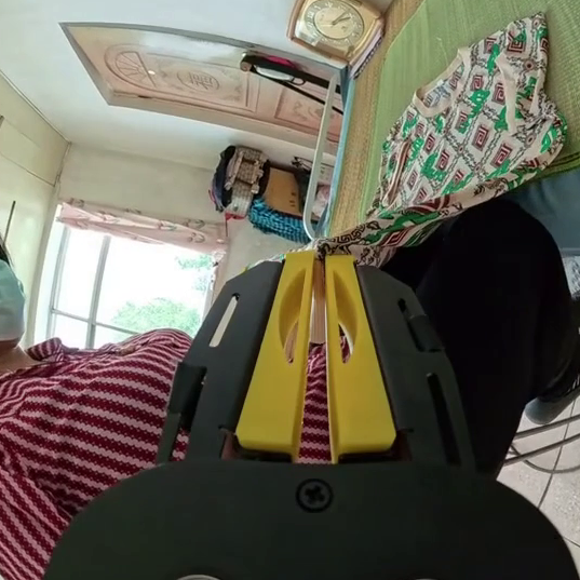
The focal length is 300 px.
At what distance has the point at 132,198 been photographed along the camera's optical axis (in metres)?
3.48

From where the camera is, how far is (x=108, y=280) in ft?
12.45

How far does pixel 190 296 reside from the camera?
3.91 metres

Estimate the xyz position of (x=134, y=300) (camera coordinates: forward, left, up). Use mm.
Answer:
(3847, 2088, -171)

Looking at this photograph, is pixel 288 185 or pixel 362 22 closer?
pixel 362 22

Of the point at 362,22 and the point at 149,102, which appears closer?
the point at 362,22

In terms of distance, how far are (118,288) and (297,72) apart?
351.7cm

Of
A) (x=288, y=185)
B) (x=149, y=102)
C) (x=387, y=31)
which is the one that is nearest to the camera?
(x=387, y=31)

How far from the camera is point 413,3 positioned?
0.77 m

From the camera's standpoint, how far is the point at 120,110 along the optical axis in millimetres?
2440

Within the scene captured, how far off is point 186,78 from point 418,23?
1.86 metres

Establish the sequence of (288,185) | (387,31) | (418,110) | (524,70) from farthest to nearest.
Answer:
(288,185) > (387,31) > (418,110) > (524,70)

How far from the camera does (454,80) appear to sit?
1.784 ft

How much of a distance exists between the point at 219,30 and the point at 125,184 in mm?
2673

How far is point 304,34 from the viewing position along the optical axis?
122.6 cm

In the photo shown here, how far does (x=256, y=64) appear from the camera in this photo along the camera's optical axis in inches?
59.99

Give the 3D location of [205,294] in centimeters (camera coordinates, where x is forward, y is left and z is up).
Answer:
(390.0, 109.2, -6.4)

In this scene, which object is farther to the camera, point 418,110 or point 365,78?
point 365,78

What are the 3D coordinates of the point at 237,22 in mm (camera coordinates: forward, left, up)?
(1269, 329, 1449)

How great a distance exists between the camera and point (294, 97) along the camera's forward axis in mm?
2004

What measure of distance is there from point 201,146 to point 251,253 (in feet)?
4.63

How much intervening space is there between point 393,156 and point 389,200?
0.15m

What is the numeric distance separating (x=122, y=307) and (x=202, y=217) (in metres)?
1.66
